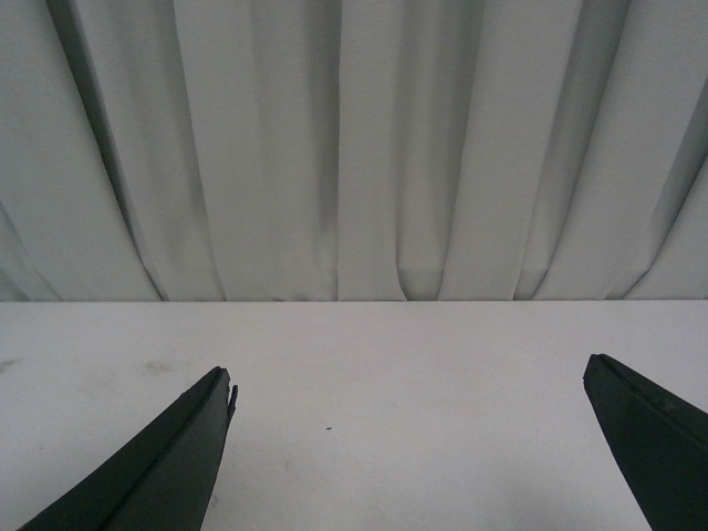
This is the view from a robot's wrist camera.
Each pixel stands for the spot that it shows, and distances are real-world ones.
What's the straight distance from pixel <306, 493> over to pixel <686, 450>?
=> Roughly 0.329 m
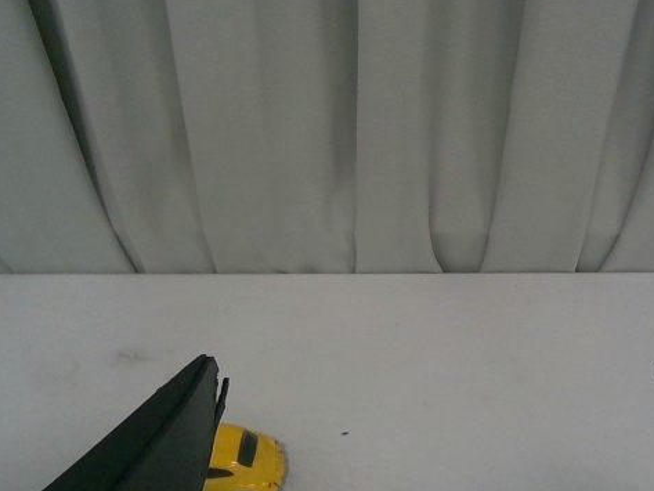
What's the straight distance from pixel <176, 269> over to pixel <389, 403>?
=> Roughly 0.280 m
